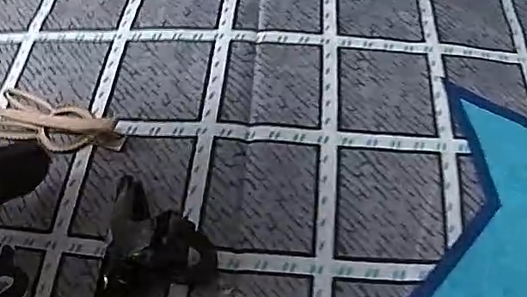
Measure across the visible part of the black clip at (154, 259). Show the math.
True size: about 3.1 cm
Endpoints: (106, 248), (216, 273)
Size in the image = sqrt((216 - 106)^2 + (273 - 248)^2) = 113 px
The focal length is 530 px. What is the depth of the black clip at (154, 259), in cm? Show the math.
Depth = focal length * true size / size in the image = 530 * 3.1 / 113 = 14.5 cm
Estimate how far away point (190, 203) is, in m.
0.156
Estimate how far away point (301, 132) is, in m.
0.165
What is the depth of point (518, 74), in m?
0.166
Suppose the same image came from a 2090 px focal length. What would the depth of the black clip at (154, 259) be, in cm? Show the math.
Depth = focal length * true size / size in the image = 2090 * 3.1 / 113 = 57.3 cm
